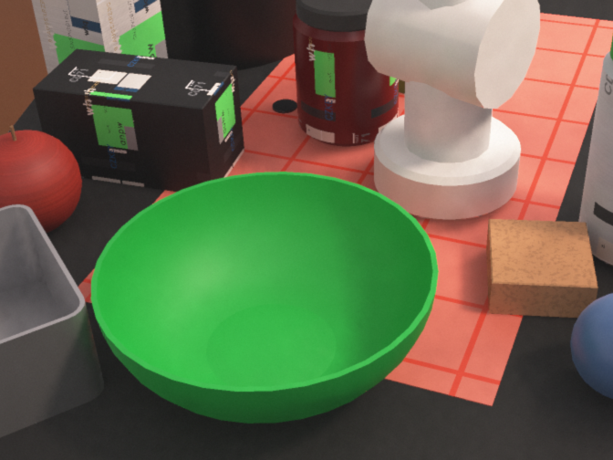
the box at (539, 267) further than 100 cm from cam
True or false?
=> false
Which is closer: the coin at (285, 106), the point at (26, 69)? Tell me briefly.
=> The closer one is the coin at (285, 106).
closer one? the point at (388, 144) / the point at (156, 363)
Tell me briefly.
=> The point at (156, 363).
